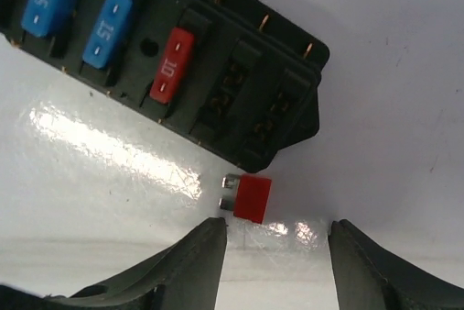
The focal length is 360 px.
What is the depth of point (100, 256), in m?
0.160
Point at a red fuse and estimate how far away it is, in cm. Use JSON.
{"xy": [177, 57], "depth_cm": 9.3}
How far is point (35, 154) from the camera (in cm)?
14.1
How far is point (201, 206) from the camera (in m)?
0.151
